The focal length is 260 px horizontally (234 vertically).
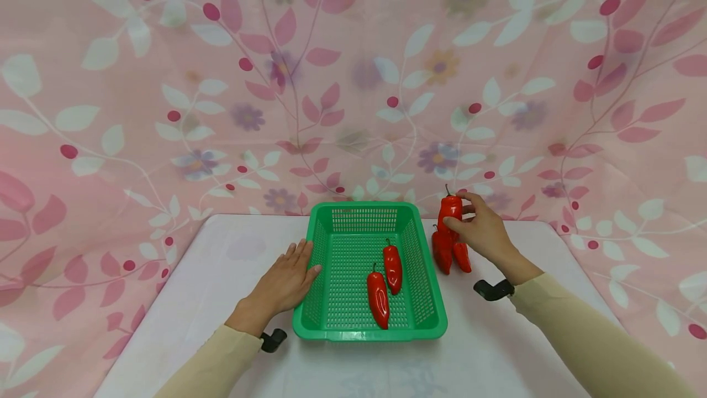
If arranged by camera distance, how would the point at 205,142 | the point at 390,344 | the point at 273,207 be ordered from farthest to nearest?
the point at 273,207, the point at 205,142, the point at 390,344

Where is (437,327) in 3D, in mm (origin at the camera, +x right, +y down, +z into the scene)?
(137, 236, 429)

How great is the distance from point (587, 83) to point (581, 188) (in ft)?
0.893

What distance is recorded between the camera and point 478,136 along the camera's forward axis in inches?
22.36

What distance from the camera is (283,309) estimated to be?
42.8 centimetres

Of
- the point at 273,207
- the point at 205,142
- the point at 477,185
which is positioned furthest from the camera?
the point at 273,207

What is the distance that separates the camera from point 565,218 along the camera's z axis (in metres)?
0.684

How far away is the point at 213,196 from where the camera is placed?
732 millimetres

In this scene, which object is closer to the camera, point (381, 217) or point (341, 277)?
point (341, 277)

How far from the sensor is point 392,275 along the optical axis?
0.586m

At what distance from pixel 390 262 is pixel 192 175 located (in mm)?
538

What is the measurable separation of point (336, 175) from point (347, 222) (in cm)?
14.2

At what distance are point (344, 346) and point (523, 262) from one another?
359 millimetres

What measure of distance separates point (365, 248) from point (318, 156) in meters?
0.281

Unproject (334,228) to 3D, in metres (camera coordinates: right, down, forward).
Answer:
(-0.057, 0.087, 0.697)

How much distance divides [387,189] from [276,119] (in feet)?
1.091

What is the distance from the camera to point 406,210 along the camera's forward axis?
65.5 centimetres

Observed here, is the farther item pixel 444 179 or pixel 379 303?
pixel 444 179

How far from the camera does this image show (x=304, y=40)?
437 mm

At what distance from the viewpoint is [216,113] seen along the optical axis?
0.544 meters

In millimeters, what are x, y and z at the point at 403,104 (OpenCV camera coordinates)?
(95, -211, 519)

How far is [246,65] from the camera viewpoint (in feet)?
1.531

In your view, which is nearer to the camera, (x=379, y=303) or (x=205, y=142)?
(x=379, y=303)
